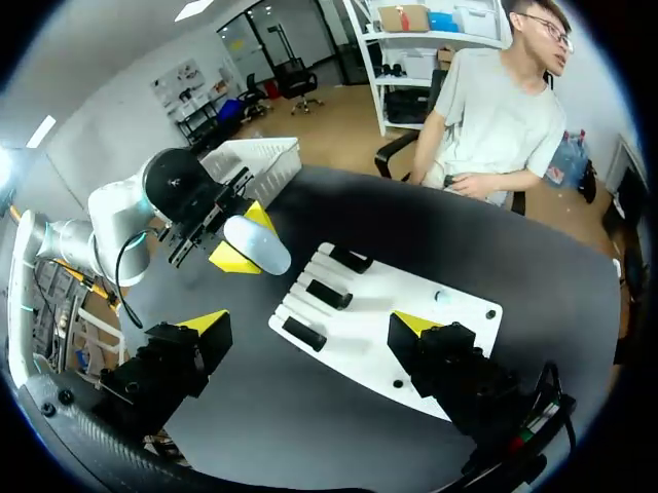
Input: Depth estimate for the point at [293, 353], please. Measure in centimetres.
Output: 27 centimetres
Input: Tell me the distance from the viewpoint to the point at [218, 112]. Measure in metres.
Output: 3.27 metres
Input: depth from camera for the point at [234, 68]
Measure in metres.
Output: 3.36 metres
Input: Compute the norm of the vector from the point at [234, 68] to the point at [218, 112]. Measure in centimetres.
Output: 133 centimetres
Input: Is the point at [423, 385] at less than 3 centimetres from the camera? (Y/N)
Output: N
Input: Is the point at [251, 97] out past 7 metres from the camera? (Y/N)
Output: N
